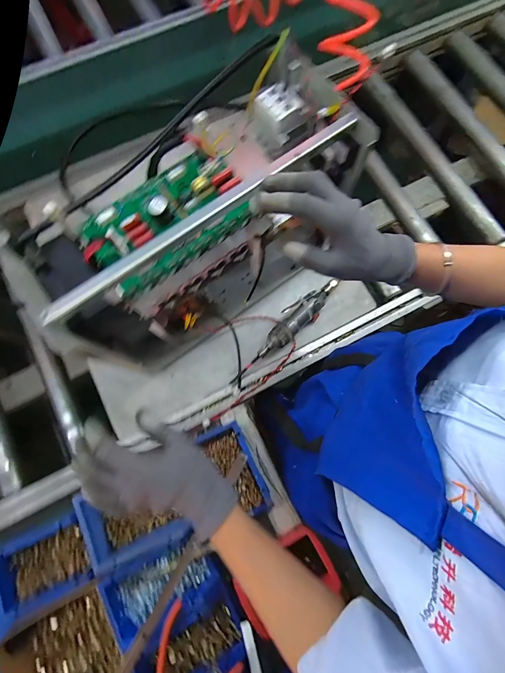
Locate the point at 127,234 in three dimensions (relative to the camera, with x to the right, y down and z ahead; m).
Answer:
(-0.159, -0.130, 0.377)

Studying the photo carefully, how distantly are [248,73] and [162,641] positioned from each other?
1.096 metres

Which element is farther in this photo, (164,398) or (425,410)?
(164,398)

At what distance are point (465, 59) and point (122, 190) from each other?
1045 mm

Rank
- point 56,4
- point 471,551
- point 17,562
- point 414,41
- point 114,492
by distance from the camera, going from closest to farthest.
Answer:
point 471,551, point 114,492, point 17,562, point 414,41, point 56,4

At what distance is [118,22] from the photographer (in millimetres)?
1107

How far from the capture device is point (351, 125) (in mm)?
380

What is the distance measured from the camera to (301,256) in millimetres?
311

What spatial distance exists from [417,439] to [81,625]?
622 millimetres

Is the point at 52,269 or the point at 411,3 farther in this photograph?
the point at 411,3

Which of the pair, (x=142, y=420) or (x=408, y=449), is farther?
(x=142, y=420)

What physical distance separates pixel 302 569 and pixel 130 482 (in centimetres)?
20.6

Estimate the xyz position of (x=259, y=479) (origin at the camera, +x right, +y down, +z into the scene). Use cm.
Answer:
(1.1, 23.4, 48.4)

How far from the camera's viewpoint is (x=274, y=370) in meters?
0.615

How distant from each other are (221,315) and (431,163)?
26.97 inches

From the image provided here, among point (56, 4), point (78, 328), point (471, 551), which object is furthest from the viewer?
point (56, 4)

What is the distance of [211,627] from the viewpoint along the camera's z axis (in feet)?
1.564

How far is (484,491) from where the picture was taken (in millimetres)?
170

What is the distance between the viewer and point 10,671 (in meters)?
0.444

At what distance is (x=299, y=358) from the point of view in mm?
624

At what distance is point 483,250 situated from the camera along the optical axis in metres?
0.341

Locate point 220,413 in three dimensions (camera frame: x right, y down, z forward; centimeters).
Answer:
(-6.3, 15.3, 59.0)
